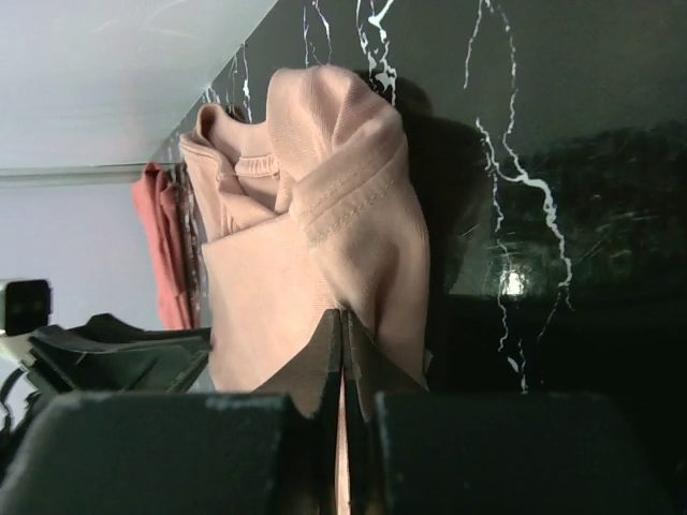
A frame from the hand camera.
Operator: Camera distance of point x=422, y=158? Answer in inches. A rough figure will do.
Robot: approximately 5 in
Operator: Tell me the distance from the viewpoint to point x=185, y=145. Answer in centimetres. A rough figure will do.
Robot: approximately 28 cm
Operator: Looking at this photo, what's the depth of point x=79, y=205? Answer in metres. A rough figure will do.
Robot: approximately 0.72 m
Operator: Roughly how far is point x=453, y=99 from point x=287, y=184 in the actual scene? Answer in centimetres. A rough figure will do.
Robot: approximately 9 cm
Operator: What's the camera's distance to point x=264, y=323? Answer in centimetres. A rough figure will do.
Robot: approximately 22 cm
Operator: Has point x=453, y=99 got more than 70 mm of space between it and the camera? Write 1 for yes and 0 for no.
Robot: 1
